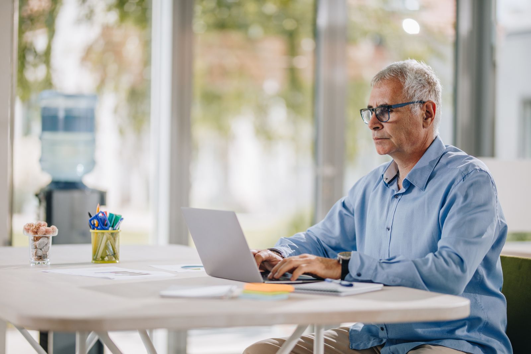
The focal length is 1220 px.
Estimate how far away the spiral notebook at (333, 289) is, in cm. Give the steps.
Edges: (295, 284), (375, 291)
Physical size: about 22.0 cm
Size in the image = sqrt((375 - 295)^2 + (291 - 284)^2) = 80 px
Distance from the camera = focal length * physical size / size in the image = 1220 * 22.0 / 80 = 335.5 cm
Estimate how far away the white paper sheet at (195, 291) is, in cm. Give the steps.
Edges: (160, 291), (240, 291)
Physical size: about 21.0 cm
Size in the image = 240 - 160 = 80 px
Distance from the camera = focal length * physical size / size in the image = 1220 * 21.0 / 80 = 320.2 cm
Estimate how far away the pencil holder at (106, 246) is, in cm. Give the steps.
Edges: (105, 230), (105, 263)
Physical size: about 10.4 cm
Size in the image = 263 - 230 = 33 px
Distance from the camera = focal length * physical size / size in the image = 1220 * 10.4 / 33 = 384.5 cm
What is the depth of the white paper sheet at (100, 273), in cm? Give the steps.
Edges: (42, 271), (175, 275)
Physical size: about 39.0 cm
Size in the image = sqrt((175 - 42)^2 + (275 - 271)^2) = 133 px
Distance from the camera = focal length * physical size / size in the image = 1220 * 39.0 / 133 = 357.7 cm
